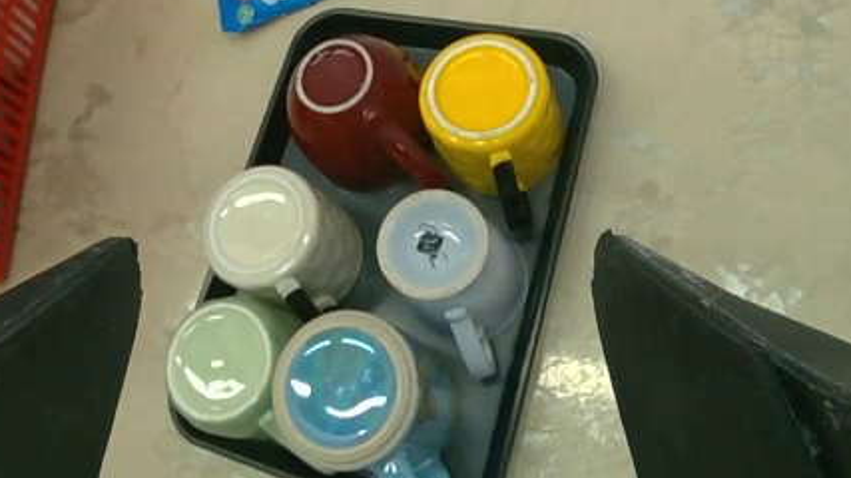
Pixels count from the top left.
1. Is the blue mug seen at 365,403 the wrong answer to 'which is more to the left in this image, the blue mug seen at 365,403 or the pale green ceramic mug seen at 224,351?'
yes
2. In a selfie-style mirrored version of this photo, is the pale green ceramic mug seen at 224,351 on the right side?
yes
3. Reading the image line by line, starting at the top like a page of text, which of the pale green ceramic mug seen at 224,351 or the red mug seen at 357,124 comes earlier?
the red mug
